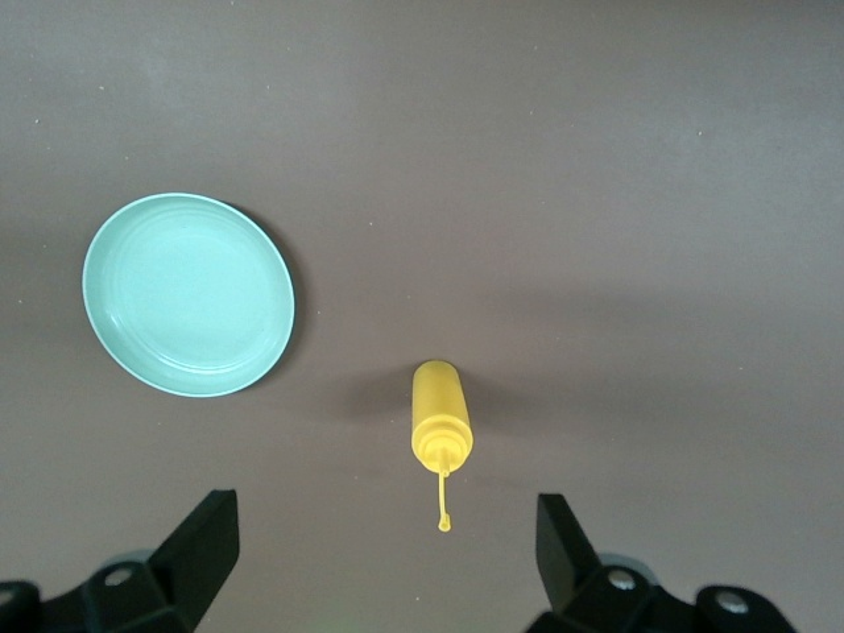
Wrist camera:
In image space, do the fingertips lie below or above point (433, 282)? below
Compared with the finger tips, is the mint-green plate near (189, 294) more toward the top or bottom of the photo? top
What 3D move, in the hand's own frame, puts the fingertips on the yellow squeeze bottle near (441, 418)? right: 25 mm, then down: 43 mm, then forward: 225 mm
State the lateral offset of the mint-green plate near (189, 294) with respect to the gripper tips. left: 218 mm
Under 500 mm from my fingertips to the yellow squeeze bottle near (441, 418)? yes
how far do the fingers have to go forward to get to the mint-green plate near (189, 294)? 345 mm
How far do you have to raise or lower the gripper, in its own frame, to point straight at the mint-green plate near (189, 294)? up: 44 mm
